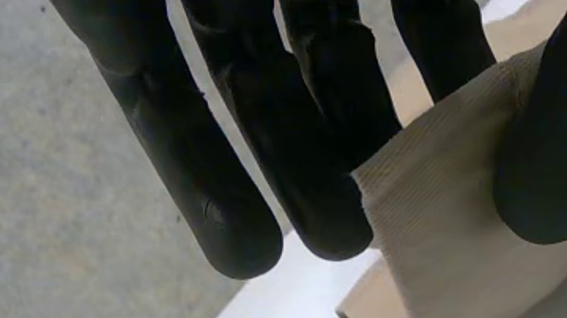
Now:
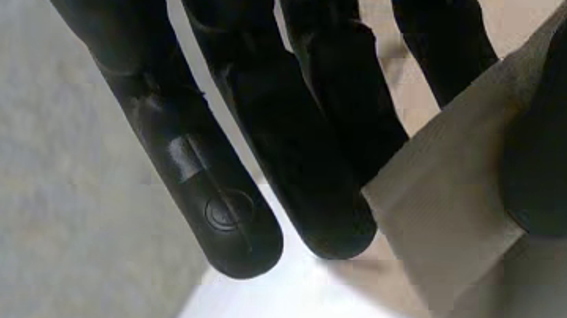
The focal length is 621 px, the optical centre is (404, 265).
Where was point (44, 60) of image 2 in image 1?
[107, 100]
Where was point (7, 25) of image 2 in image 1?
[80, 65]
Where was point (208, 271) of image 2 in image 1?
[221, 313]
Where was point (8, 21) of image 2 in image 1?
[82, 61]
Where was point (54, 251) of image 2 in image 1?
[81, 273]
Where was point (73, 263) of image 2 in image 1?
[96, 288]
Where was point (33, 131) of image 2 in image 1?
[85, 161]
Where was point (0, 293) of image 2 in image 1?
[23, 306]
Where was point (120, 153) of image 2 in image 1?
[159, 192]
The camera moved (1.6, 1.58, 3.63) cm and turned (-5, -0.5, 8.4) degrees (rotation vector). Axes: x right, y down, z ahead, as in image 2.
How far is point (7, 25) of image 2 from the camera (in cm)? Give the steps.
Same point in image 1: (80, 65)
Lens distortion: too large to triangulate
Depth: about 54.2 cm
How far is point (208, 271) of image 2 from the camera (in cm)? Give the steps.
Same point in image 1: (221, 313)
Lens distortion: small
Corrected for the turn = (221, 313) rotated by (5, 0.5, -8.4) degrees = (233, 284)
Disparity in x = 233 - 208 = 25 px
Pixels from centre = 233 - 404 = -171 px
Depth = (focal length * move right - pixels from centre * move ahead) / disparity = (621 * 1.6 - (-171) * 3.63) / 25 = (993.6 - (-620.73)) / 25 = 1614.33 / 25 = 64.6 cm
